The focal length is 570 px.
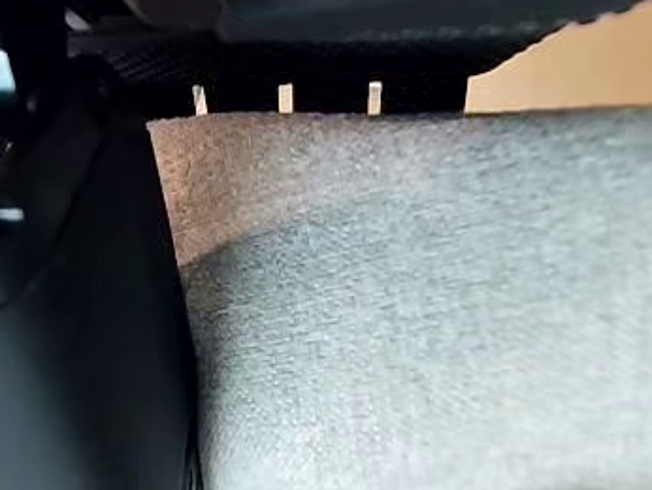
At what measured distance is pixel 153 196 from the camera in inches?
2.62

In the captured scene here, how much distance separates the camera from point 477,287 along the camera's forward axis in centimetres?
8.5

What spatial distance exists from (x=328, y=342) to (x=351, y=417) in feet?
0.039

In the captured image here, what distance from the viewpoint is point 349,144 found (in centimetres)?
8.2

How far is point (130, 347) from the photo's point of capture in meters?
0.064

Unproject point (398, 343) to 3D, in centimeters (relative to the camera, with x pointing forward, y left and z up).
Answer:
(8.4, -1.0, -1.4)

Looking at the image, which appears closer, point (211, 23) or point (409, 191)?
point (211, 23)

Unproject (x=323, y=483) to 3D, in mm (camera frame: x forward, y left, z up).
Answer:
(86, 1, -36)

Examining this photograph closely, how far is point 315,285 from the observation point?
0.270 ft

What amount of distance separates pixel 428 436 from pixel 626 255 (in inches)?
1.49

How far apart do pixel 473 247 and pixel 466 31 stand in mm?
32

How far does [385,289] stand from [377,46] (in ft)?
0.109

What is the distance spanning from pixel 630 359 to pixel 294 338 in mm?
48

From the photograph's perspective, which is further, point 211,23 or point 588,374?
point 588,374

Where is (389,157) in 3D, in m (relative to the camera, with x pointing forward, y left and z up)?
(0.082, -0.009, 0.012)

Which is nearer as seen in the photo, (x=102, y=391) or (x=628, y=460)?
(x=102, y=391)

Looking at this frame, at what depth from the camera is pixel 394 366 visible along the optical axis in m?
0.084

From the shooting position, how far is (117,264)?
0.060 meters

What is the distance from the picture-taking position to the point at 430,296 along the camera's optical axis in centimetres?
8.4

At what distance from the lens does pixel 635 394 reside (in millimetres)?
87
